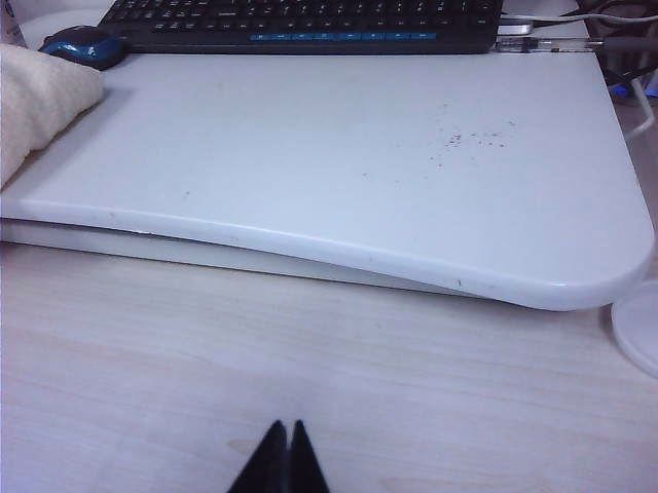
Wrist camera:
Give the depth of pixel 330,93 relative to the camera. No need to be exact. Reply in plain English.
Somewhere near 15 inches.
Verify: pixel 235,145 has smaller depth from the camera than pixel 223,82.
Yes
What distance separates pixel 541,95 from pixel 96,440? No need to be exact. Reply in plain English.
Somewhere around 14 inches.
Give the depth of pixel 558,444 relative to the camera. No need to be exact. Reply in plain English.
I'd estimate 8 inches.
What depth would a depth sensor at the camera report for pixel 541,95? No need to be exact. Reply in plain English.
Roughly 13 inches from the viewpoint.
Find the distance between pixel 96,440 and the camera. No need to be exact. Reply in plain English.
The camera is 9 inches from pixel 96,440.
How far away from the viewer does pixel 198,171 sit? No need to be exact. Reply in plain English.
The depth is 12 inches.
